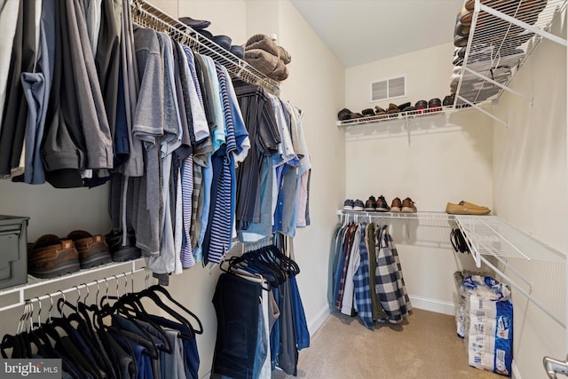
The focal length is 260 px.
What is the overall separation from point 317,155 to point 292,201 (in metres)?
0.94

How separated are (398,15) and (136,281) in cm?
266

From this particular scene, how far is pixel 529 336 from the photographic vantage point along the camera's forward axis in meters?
1.41

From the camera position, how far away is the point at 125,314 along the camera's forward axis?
95 centimetres

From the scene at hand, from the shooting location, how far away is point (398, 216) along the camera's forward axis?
2689mm

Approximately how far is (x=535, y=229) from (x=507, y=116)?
0.95 m

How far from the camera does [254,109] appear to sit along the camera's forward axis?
1.31 m

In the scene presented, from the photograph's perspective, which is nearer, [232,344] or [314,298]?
[232,344]

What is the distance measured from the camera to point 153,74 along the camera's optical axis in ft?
2.65

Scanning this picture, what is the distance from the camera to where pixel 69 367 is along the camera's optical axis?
2.27ft

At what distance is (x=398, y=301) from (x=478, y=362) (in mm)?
660

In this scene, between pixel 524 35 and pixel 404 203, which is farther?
pixel 404 203

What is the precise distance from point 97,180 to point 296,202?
1053 millimetres

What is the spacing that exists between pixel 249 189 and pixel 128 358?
78 centimetres

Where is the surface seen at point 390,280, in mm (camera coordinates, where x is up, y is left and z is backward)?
(-814, -962, -2375)

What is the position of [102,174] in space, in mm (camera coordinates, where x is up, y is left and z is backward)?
(44, 525, -765)

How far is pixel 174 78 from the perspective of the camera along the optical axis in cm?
88

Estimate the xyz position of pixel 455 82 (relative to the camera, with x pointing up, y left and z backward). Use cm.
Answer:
(77, -123, -190)

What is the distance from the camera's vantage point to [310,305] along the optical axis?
2.30 meters

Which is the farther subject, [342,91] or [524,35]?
[342,91]

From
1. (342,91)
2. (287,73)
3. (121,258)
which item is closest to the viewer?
(121,258)

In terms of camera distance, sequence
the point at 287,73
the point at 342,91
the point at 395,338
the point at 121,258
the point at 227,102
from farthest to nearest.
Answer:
1. the point at 342,91
2. the point at 395,338
3. the point at 287,73
4. the point at 227,102
5. the point at 121,258

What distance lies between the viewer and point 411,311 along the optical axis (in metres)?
2.66
